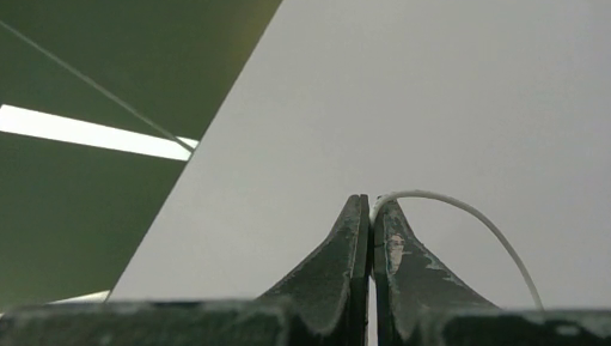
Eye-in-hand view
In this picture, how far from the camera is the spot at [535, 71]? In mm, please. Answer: 528 mm.
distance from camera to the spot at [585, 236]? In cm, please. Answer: 50.9 cm.
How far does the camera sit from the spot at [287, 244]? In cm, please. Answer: 62.0 cm.
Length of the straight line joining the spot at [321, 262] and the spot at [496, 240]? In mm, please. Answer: 492 mm.
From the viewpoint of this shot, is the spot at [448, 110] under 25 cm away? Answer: No.
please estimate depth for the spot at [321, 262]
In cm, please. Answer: 9.6 cm.
